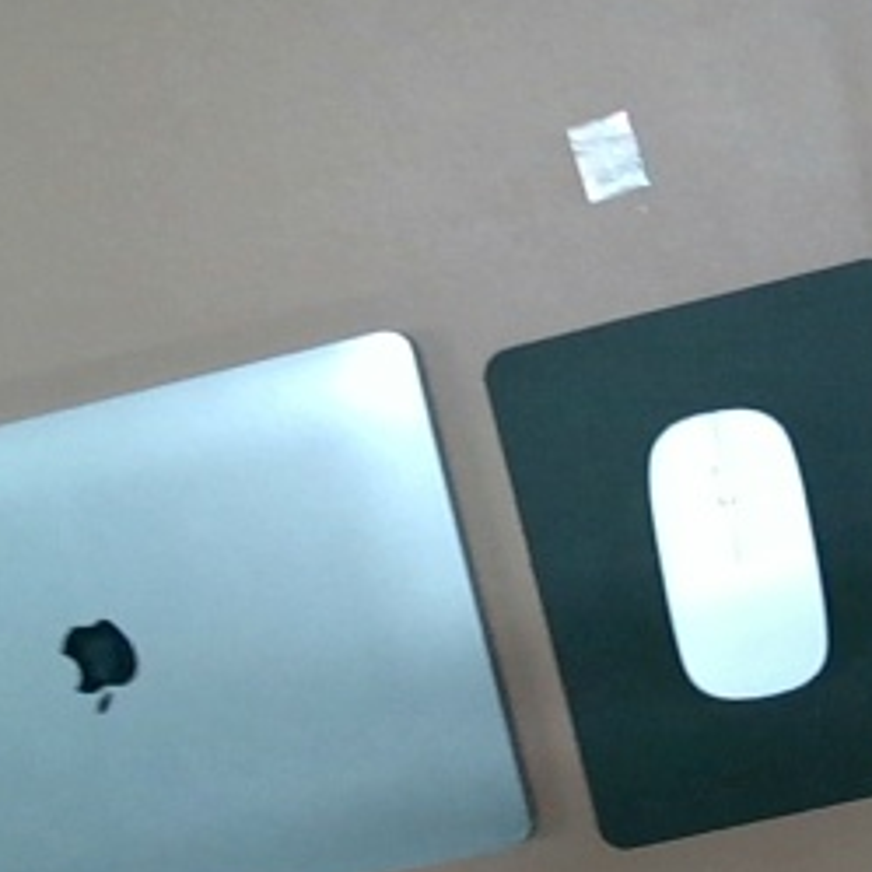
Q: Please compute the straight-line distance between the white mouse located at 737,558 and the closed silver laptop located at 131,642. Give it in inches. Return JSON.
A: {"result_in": 9.7}
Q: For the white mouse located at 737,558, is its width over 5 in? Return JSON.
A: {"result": false}
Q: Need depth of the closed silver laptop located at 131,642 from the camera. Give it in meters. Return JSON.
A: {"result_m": 0.546}
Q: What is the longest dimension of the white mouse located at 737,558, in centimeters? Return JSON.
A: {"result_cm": 11.5}
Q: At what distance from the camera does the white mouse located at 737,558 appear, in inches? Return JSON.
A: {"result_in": 21.0}
